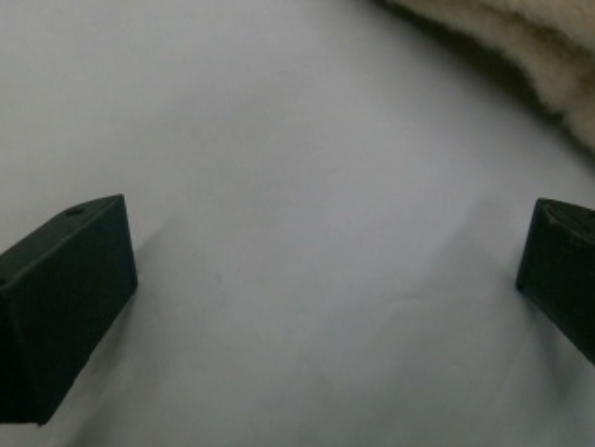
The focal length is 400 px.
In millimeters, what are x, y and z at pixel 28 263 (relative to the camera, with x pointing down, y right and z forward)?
(6, -40, 60)

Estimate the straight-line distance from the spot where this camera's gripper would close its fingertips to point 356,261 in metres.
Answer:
0.012

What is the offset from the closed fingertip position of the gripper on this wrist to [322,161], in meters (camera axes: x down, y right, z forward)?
(-0.024, -0.004, 0.001)

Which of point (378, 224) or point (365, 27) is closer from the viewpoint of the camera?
point (378, 224)

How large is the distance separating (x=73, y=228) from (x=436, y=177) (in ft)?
0.294

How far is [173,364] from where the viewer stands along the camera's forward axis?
9.0 centimetres

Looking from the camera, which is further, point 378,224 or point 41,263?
point 378,224

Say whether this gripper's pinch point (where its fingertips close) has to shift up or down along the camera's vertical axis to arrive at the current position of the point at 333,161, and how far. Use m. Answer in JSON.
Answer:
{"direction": "up", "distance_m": 0.024}

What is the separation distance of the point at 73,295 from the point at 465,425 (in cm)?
8.2

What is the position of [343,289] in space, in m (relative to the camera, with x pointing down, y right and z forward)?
(0.016, 0.011, 0.098)

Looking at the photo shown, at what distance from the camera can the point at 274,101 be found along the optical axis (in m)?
0.123

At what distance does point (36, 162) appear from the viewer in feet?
0.366

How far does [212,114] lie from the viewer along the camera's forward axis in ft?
0.394

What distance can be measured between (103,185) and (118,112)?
25mm

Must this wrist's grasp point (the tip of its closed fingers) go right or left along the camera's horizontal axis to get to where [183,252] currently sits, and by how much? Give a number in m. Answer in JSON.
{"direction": "left", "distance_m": 0.040}

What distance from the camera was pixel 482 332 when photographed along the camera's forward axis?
0.094 metres

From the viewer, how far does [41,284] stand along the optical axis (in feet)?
0.199

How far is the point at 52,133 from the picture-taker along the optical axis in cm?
11.6

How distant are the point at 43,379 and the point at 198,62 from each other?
102 mm

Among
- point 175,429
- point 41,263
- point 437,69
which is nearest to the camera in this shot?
point 41,263

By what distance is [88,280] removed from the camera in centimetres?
7.1

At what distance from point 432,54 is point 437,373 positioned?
0.100 m

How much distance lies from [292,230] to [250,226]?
0.011 metres

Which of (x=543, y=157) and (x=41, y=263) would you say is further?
(x=543, y=157)

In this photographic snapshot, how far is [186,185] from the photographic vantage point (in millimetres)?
109

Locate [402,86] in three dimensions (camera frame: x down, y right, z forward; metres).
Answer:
(-0.043, 0.033, 0.126)

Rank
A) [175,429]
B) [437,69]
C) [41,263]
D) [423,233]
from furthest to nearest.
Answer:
1. [437,69]
2. [423,233]
3. [175,429]
4. [41,263]
